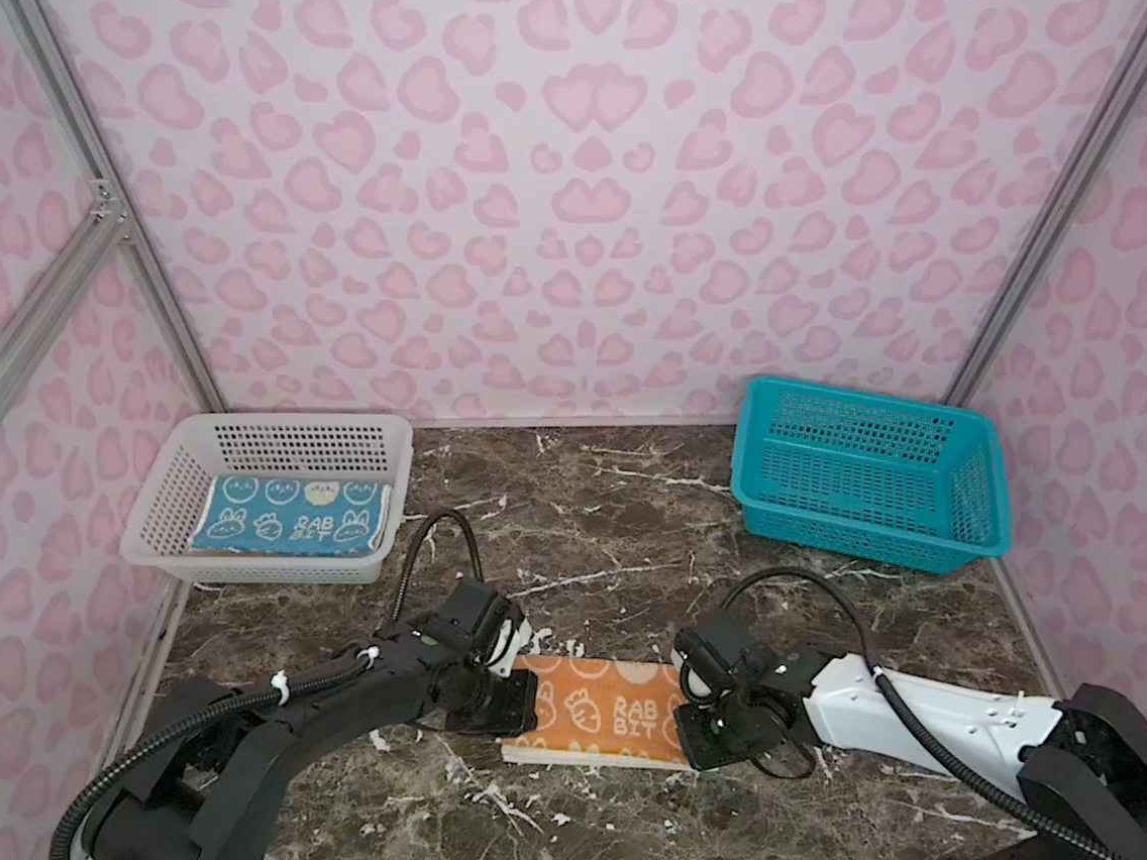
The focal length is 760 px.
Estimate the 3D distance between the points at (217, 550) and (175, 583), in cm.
11.7
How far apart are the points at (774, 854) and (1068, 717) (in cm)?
42.5
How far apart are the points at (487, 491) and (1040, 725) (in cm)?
79.4
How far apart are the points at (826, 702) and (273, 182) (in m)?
0.87
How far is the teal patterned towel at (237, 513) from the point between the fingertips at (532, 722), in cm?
51.9
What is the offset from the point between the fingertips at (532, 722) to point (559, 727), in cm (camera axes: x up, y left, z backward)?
-0.6, -3.2, -0.2
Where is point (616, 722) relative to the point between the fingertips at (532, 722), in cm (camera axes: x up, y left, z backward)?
-0.3, -9.9, -1.0
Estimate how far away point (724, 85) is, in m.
0.88
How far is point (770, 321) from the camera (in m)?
1.13
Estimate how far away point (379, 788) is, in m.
0.86
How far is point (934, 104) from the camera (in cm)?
89.4
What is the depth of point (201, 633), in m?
1.00
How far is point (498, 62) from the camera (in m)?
0.86
